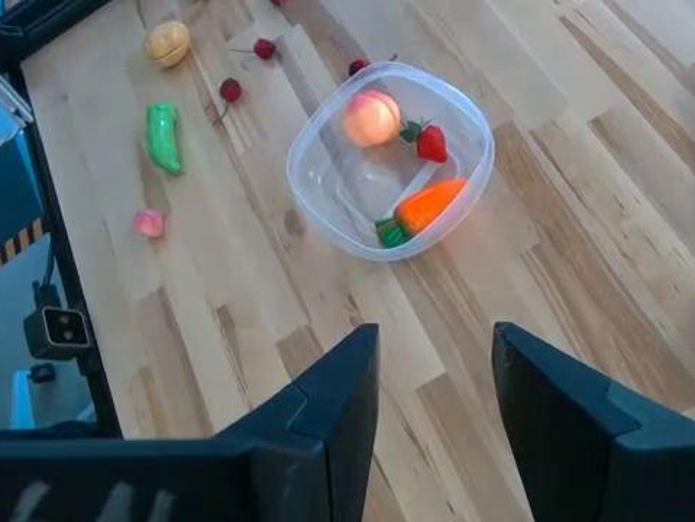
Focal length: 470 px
Find the distance between the spot at pixel column 181, row 428 and the camera.
=> That's 18 inches.
The spot at pixel column 388, row 28 is how far from the camera?
=> 20 inches, roughly.
How much more remote from the camera is the spot at pixel column 242, row 364 than the spot at pixel column 629, row 418?
=> Just about 16 inches.
how far is it the spot at pixel column 312, row 197 to the spot at pixel column 449, row 280
=> I get 6 inches.
What's the depth of the spot at pixel column 312, row 197 in this frame?
=> Depth: 19 inches.
Between the spot at pixel column 181, row 428 and the spot at pixel column 388, row 28, what's the distance?
=> roughly 18 inches
Give me the range from the camera to the spot at pixel column 390, row 324.
=> The spot at pixel column 390, row 324 sits about 17 inches away.
The spot at pixel column 449, row 280 — depth?
=> 16 inches.
